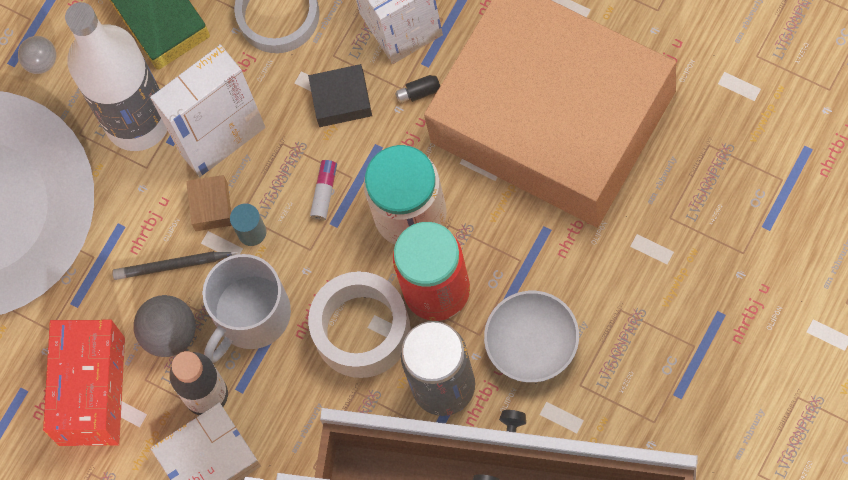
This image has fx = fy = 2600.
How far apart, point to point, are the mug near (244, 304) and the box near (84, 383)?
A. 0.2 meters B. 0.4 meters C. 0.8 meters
A. 0.2 meters
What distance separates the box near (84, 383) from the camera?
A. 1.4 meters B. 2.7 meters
B. 2.7 meters
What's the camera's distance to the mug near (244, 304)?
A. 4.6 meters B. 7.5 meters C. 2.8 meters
C. 2.8 meters
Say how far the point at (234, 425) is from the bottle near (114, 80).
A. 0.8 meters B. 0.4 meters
B. 0.4 meters
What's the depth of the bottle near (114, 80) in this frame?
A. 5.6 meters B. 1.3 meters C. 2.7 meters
C. 2.7 meters
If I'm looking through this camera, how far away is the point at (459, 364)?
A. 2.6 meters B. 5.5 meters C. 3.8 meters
A. 2.6 meters
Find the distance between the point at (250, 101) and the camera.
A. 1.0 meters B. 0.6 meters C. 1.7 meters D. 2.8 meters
D. 2.8 meters
